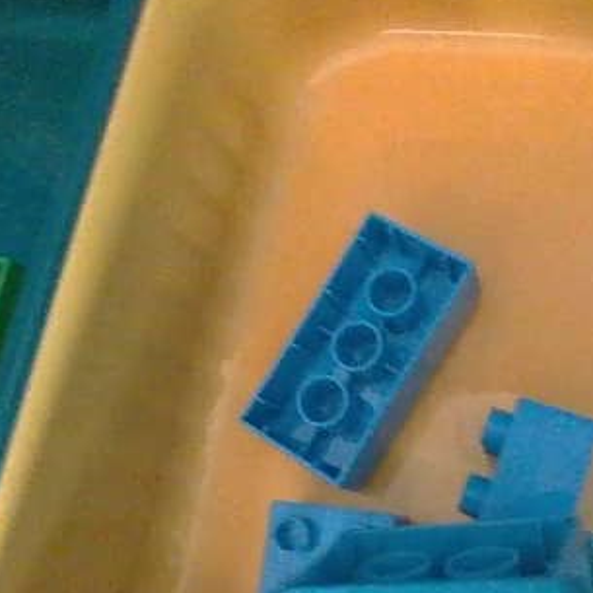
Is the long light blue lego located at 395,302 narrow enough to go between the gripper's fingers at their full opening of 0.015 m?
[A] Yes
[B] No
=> [B]
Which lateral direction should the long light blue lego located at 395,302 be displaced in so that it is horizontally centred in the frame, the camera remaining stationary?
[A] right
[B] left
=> [B]
